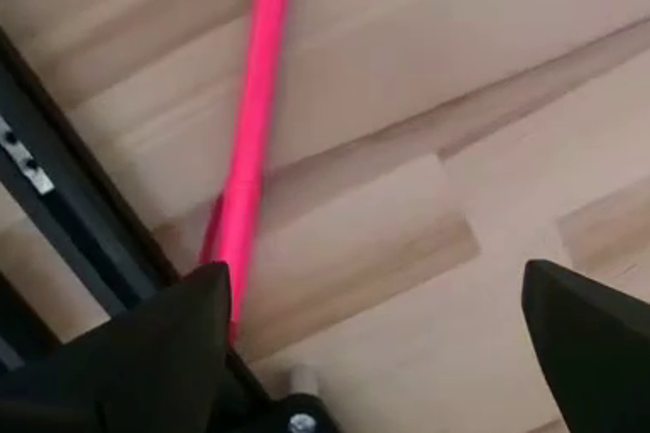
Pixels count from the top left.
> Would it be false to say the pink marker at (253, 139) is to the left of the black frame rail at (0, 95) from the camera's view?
Yes.
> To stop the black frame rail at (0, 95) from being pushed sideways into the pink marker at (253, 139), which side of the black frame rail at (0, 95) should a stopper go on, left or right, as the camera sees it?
Right.
